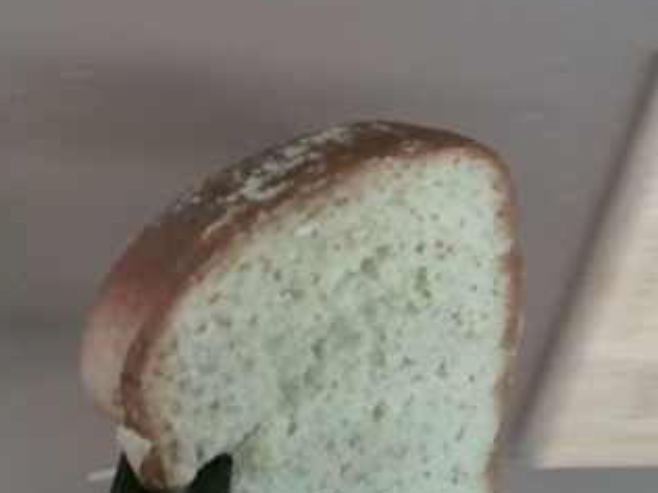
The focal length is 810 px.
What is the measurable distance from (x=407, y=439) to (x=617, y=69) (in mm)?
281

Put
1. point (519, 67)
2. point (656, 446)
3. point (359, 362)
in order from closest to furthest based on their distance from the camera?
point (359, 362) → point (519, 67) → point (656, 446)

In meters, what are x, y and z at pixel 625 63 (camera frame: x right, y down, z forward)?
(0.140, -0.088, 0.398)

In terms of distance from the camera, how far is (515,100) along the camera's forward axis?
0.38 metres

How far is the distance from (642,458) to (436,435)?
1.205 feet

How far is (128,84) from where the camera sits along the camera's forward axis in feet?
1.03

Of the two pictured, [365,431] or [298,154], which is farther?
[365,431]

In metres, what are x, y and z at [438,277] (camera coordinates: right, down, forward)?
(0.021, 0.006, 0.165)

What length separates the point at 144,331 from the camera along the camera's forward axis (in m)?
0.13

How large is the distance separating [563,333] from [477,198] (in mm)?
312

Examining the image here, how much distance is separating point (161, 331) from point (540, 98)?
0.984 feet

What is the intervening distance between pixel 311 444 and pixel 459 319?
0.133ft

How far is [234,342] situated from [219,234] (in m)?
0.02

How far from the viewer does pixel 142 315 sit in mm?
131

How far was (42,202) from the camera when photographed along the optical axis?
320 mm

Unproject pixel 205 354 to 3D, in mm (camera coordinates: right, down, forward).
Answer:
(-21, 18, 136)

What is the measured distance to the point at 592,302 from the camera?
44.2cm

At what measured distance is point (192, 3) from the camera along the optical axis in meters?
0.31

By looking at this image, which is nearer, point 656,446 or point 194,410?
point 194,410

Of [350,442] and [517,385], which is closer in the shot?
[350,442]

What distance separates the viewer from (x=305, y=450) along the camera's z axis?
0.524 ft

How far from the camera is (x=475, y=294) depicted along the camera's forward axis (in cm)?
17.4

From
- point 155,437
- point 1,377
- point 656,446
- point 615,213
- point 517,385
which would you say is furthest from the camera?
point 656,446
